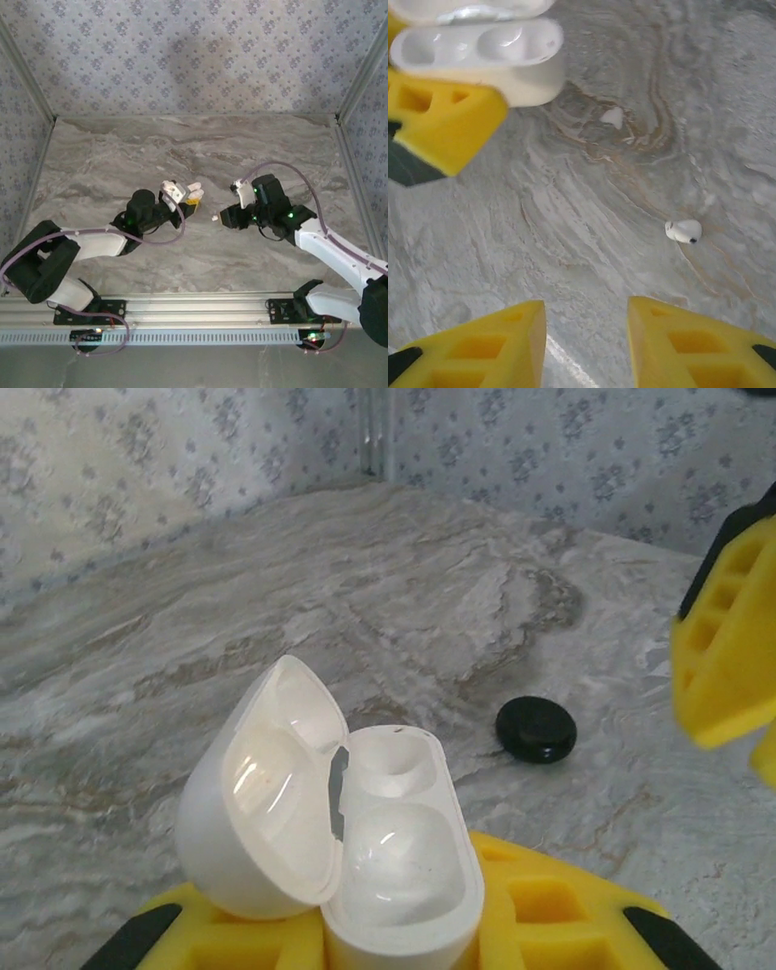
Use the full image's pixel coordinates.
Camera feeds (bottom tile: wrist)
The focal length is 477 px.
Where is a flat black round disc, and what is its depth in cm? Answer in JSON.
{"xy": [536, 730], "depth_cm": 28.9}
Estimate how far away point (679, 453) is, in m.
0.529
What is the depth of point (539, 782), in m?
0.281
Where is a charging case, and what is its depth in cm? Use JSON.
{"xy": [395, 873], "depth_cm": 6.3}
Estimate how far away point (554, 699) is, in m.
0.337
